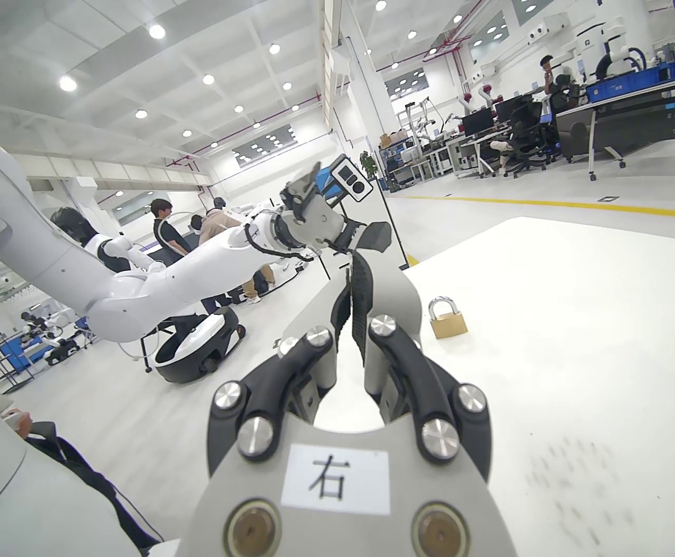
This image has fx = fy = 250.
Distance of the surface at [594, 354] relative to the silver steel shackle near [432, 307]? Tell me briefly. I get 17 centimeters.
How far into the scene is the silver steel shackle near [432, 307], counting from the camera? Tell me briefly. It's roughly 35 centimeters from the lens.
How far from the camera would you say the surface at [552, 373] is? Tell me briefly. Somewhere near 24 centimeters.
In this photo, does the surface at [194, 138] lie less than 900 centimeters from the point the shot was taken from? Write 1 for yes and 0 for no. 1
